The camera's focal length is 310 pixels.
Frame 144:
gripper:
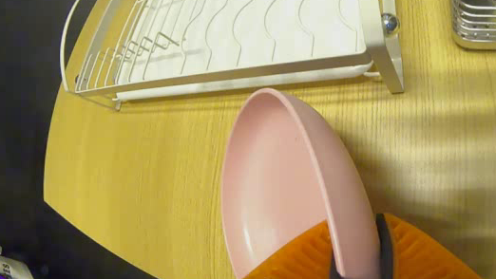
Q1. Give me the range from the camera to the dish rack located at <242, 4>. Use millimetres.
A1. 335 mm

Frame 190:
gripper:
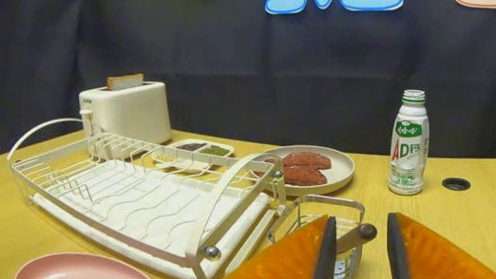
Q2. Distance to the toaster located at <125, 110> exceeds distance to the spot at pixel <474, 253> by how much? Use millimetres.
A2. 377 mm

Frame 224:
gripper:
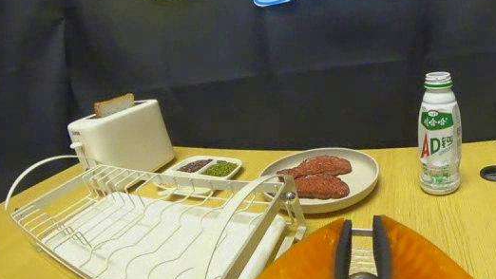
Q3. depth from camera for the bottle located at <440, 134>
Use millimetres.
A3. 341 mm

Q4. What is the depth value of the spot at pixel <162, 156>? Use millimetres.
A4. 706 mm

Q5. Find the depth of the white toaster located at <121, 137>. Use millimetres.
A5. 600 mm

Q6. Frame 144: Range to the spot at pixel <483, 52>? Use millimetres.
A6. 185 mm

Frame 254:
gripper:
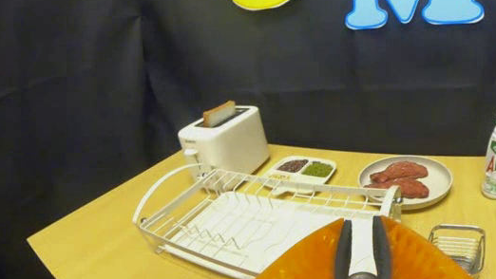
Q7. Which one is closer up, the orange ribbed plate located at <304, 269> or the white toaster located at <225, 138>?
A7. The orange ribbed plate

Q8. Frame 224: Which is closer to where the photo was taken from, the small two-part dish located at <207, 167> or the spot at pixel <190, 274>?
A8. The spot at pixel <190, 274>

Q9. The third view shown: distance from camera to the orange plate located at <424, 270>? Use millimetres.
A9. 87 mm

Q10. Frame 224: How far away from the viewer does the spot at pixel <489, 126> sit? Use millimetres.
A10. 493 mm

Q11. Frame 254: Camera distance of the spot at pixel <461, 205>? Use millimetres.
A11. 475 mm

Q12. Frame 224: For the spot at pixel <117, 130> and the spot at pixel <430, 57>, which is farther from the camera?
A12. The spot at pixel <117, 130>

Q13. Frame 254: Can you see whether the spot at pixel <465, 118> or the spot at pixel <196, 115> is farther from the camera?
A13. The spot at pixel <196, 115>

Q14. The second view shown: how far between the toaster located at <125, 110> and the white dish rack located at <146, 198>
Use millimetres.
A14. 263 mm

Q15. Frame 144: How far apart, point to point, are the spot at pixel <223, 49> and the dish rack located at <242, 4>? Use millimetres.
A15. 69 mm

